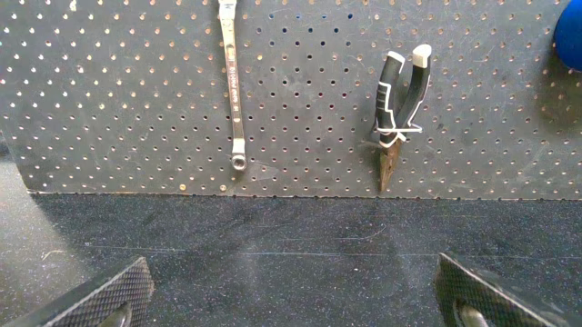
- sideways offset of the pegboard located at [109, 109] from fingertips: Left 21.7 centimetres.
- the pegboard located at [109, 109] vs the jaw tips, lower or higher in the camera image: Higher.
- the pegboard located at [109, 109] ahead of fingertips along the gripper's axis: 24.5 centimetres.
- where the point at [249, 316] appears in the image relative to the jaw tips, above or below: Below.
